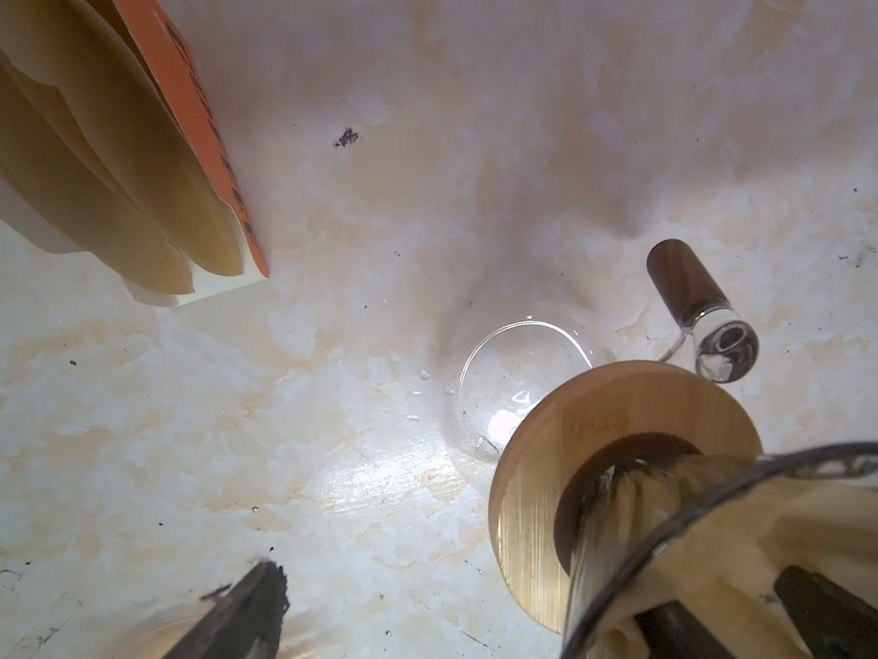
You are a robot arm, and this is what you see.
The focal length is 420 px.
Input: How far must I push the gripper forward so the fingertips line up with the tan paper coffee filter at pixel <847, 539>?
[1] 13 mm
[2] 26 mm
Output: [1]
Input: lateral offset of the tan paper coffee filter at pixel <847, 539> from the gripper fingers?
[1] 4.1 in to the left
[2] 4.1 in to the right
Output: [2]
